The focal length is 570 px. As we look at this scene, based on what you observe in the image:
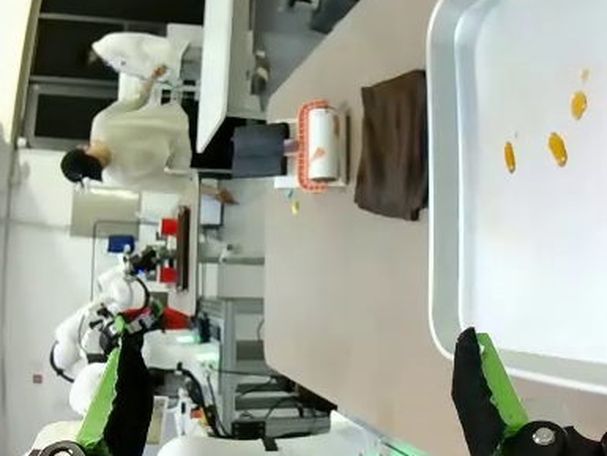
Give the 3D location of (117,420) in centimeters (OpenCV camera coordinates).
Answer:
(-3.9, 4.1, 11.4)

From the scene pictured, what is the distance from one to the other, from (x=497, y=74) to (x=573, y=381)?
279 mm

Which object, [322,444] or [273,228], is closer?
[322,444]

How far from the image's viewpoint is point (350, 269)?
818mm

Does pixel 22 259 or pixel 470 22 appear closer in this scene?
pixel 470 22

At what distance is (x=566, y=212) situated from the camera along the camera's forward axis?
413mm

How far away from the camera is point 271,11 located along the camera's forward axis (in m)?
3.407

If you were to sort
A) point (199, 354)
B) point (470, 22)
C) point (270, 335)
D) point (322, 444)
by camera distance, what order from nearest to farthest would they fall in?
point (470, 22) → point (322, 444) → point (270, 335) → point (199, 354)

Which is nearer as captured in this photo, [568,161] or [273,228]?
[568,161]

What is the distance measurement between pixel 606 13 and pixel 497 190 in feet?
0.615

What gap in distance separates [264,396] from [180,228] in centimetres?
92.7

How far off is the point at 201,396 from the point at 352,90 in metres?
2.130

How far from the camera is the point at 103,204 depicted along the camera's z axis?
6139mm

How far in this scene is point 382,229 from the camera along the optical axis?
2.378 ft

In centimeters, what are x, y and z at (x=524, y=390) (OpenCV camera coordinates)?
(18.5, 13.8, 44.9)

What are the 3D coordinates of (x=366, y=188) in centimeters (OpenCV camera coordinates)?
(8.2, -5.0, 74.1)

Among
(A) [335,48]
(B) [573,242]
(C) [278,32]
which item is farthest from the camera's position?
(C) [278,32]

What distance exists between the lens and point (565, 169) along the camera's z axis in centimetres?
41.4

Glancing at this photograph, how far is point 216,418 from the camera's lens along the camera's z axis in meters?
2.486

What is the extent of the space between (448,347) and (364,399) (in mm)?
270

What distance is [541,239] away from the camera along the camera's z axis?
439mm

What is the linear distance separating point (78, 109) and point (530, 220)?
653.6 cm

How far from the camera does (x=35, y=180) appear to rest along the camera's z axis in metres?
5.977
